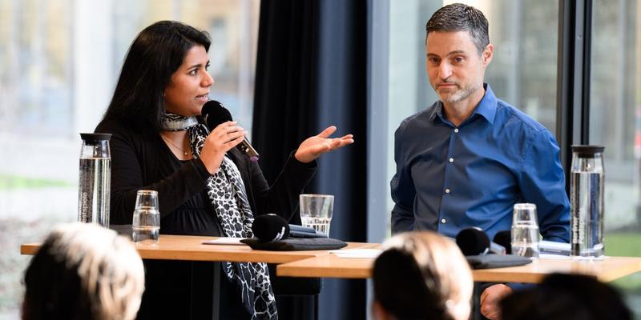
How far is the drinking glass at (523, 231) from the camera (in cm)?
518.4
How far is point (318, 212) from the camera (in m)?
6.078
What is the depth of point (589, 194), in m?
5.246
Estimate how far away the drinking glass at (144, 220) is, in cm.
572.3
